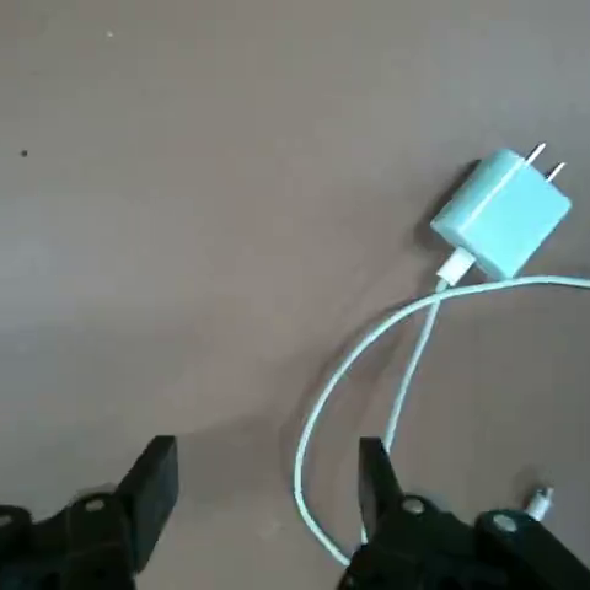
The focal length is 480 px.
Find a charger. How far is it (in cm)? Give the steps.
Location: (507, 208)
Edges: (446, 280), (538, 171)
Apparent size = sqrt((538 - 446)^2 + (280 - 171)^2) = 143 px
Physical size: about 6.0 cm
Distance from the camera = focal length * physical size / apparent size = 480 * 6.0 / 143 = 20.1 cm
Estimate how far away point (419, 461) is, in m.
0.247
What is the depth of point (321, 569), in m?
0.255
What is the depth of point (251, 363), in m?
0.238
